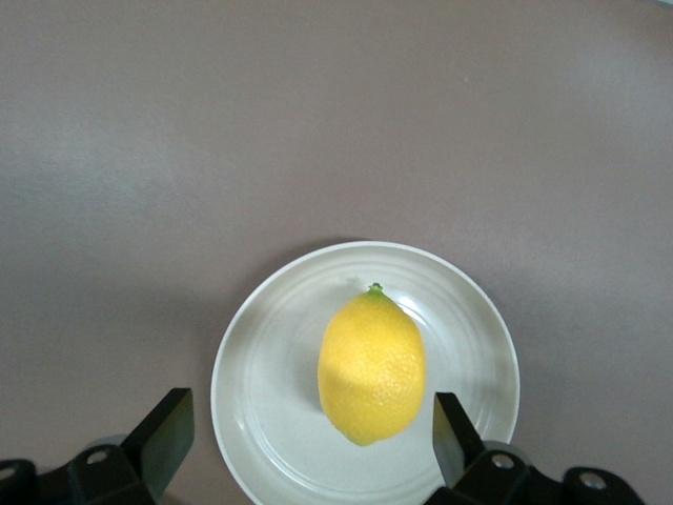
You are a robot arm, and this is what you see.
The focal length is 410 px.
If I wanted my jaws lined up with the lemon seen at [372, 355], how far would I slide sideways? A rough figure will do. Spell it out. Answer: Right by one inch.
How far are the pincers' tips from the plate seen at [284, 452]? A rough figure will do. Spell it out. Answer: Five inches.
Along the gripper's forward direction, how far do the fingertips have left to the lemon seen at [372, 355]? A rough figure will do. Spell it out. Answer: Two inches.
